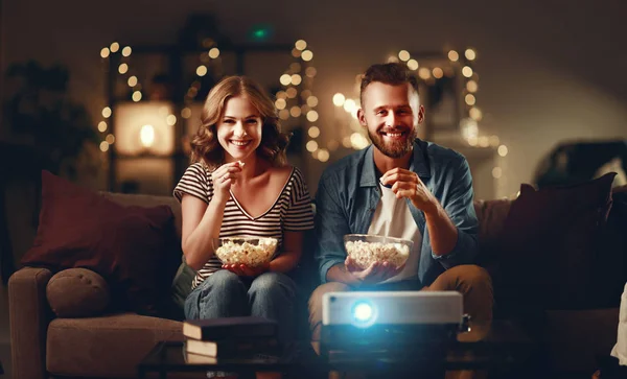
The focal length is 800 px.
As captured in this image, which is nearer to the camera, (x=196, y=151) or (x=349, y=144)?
(x=196, y=151)

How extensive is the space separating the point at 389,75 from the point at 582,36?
4172mm

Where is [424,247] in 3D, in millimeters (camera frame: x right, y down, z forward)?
(335, 176, 2420)

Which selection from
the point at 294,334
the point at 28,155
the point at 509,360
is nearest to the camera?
the point at 509,360

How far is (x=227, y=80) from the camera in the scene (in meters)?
2.52

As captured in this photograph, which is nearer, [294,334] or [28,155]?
[294,334]

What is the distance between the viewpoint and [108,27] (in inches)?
242

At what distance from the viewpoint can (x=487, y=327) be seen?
6.50 feet

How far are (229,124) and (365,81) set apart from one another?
443 mm

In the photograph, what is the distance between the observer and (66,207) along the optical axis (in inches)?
110

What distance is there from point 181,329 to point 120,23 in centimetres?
420

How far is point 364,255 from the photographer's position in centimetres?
207

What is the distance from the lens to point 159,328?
8.14ft

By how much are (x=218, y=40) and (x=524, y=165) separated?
2.49 meters

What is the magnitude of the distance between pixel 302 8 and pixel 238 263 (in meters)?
4.26

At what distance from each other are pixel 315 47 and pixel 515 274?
12.5 ft

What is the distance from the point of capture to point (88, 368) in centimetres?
250

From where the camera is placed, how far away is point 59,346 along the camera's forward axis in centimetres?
251

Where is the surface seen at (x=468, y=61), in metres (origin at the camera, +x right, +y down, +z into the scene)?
(1.18, -0.97, 6.09)

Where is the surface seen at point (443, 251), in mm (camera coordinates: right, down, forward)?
(376, 178, 2322)

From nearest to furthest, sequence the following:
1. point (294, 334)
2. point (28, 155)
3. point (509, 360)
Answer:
point (509, 360)
point (294, 334)
point (28, 155)

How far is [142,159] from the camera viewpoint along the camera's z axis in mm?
5965

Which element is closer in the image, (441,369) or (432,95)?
(441,369)
